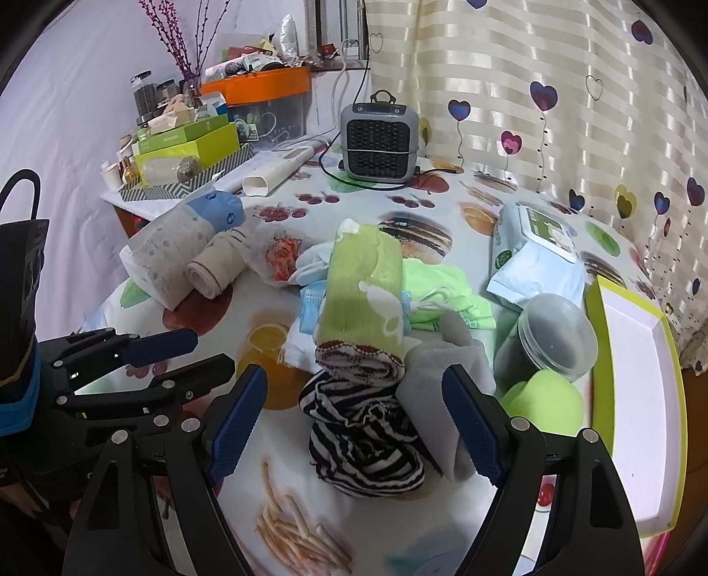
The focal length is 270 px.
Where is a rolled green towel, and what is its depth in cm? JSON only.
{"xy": [363, 301], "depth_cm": 15.1}
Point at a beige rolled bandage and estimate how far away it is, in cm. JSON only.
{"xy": [217, 266], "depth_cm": 23.1}
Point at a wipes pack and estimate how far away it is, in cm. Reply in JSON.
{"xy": [536, 253], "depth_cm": 19.6}
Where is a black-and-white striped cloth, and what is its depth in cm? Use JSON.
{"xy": [363, 443], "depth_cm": 14.0}
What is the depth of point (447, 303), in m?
0.225
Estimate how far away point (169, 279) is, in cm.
22.3
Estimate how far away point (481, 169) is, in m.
0.485
